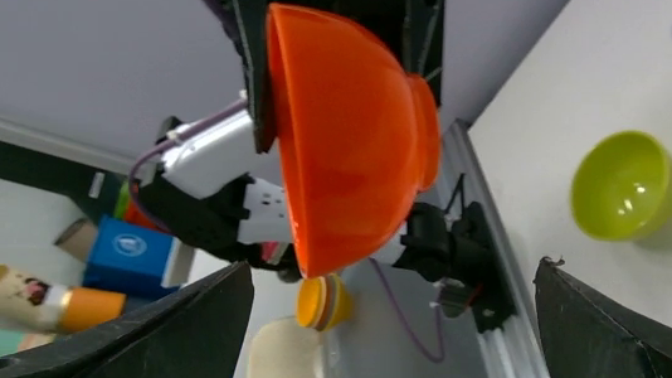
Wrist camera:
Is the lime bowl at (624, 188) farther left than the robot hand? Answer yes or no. no
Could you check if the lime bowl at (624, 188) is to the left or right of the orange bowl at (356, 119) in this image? right
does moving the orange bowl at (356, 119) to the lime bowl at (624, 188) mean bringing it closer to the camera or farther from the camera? farther
